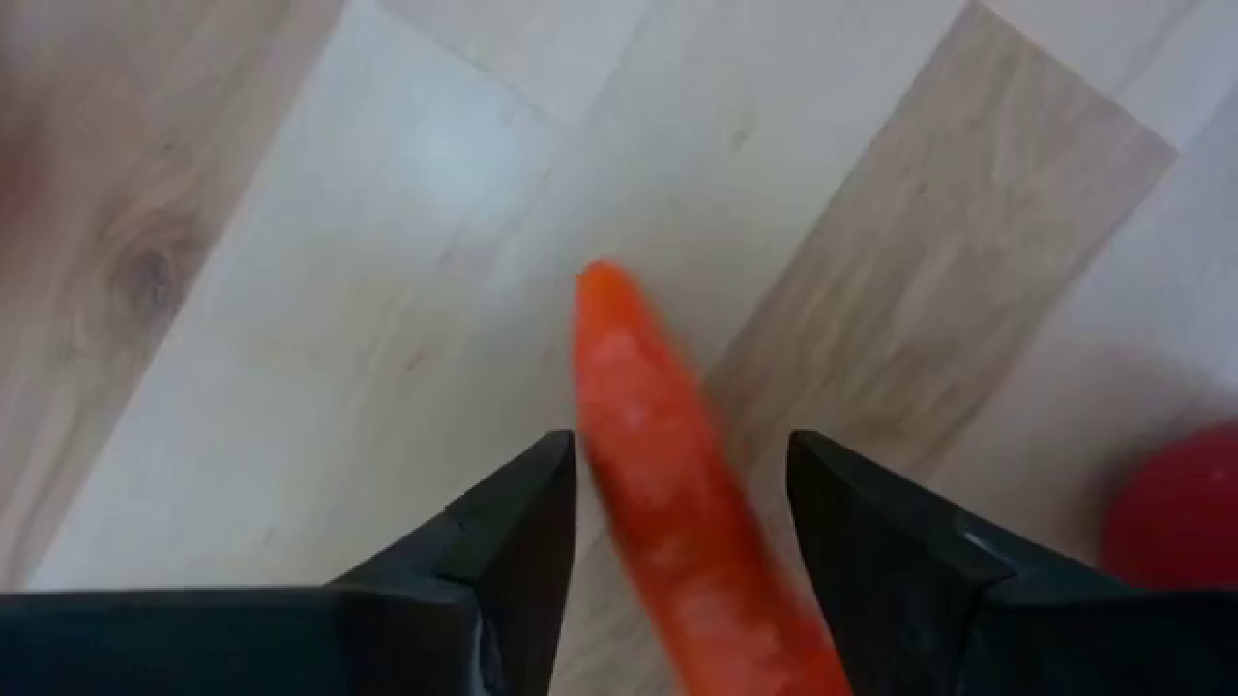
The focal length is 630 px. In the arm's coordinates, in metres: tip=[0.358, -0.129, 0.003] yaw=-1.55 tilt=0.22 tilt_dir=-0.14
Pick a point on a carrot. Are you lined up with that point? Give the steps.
Carrot: at (668, 505)
Spot straight below the gripper: (682, 463)
Gap right in the picture ≈ -0.004 m
Gap up in the picture ≈ -0.003 m
Picture right, in the arm's axes = (cos(yaw), sin(yaw)) = (cos(-1.55), sin(-1.55)) = (0.021, -1.000)
Picture up, in the arm's axes = (-sin(yaw), cos(yaw)) = (1.000, 0.021)
Move = gap right · picture right + gap up · picture up = -0.004 · (0.021, -1.000) + (-0.003) · (1.000, 0.021) = (-0.003, 0.004) m
New position = tip + move = (0.358, -0.129) + (-0.003, 0.004) = (0.355, -0.125) m
Length of the move = √((-0.003)² + 0.004²) = 0.005 m
Lined up (within 0.02 m)? 0.005 < 0.02, so yes
